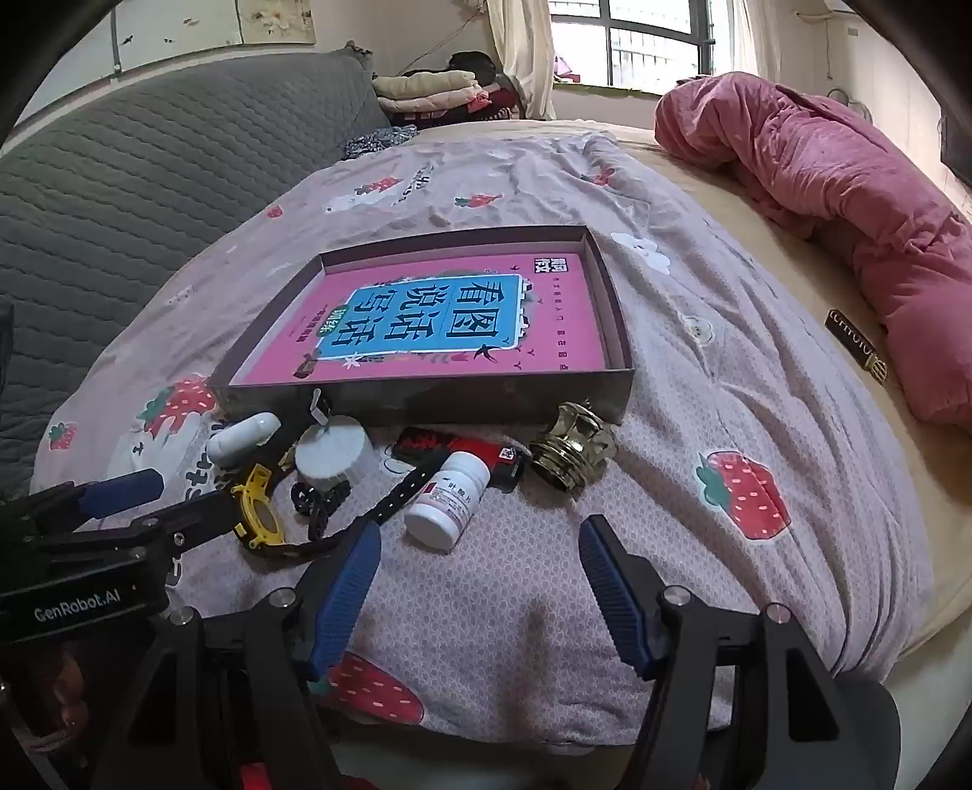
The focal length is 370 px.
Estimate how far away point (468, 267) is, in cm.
35.0
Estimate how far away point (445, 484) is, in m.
0.177
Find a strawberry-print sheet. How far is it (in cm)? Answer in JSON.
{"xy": [757, 476], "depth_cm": 17.5}
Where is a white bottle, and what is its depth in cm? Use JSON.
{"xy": [447, 503], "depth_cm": 17.1}
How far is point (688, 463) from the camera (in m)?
0.173
